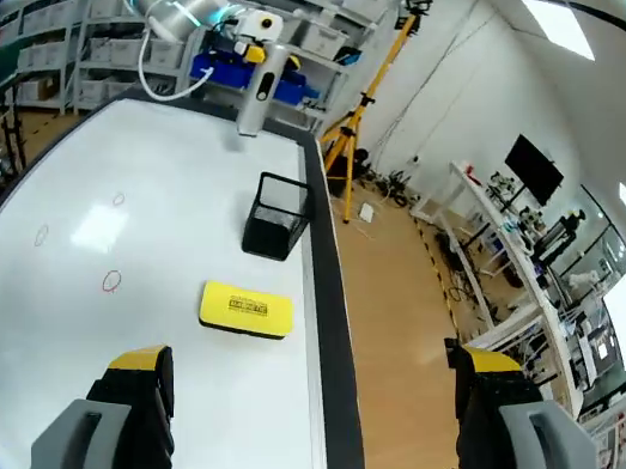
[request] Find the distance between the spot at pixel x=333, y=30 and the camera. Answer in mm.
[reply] 1301 mm
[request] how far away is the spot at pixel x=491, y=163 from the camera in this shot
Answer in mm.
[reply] 2718 mm
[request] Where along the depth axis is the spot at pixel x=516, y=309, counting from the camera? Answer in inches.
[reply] 93.6 in
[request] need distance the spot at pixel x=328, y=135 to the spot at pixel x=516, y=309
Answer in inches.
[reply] 121.9 in
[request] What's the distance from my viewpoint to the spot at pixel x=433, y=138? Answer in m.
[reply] 2.477 m
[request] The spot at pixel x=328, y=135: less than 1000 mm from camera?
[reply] nope
